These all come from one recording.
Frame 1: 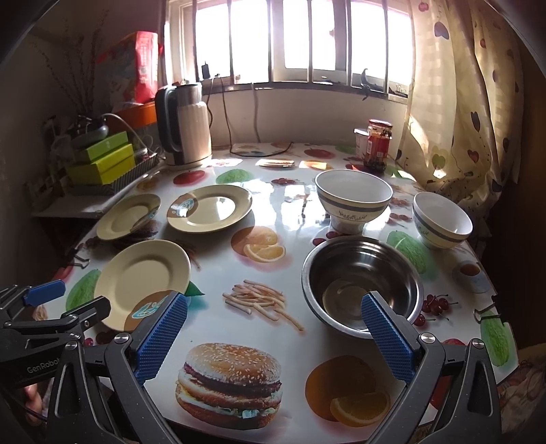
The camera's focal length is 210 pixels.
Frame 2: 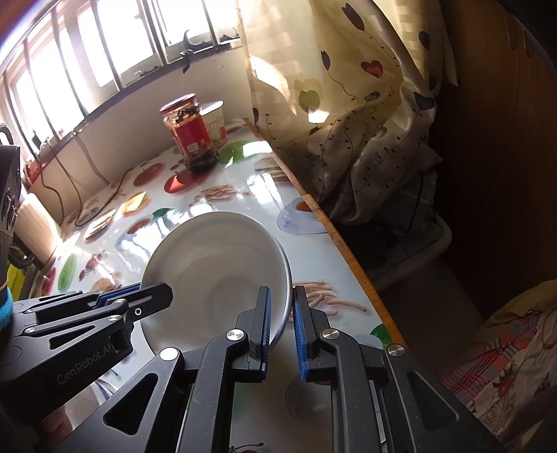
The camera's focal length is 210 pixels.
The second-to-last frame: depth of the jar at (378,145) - 17.5 in
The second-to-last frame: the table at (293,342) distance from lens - 7.0 in
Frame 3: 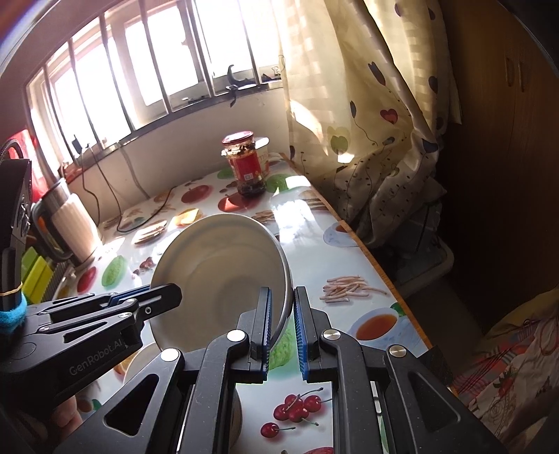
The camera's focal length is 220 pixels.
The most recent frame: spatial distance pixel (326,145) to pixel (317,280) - 14.4 in
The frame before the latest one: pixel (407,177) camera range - 17.8 in
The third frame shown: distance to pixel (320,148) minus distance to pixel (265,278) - 14.4 in
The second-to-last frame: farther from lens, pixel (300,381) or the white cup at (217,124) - the white cup at (217,124)
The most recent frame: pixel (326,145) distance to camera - 19.3 in
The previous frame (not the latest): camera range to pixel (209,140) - 12.8 in
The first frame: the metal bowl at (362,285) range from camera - 8.6 in
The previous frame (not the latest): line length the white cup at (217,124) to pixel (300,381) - 16.7 in
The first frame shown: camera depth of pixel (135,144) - 22.1 in
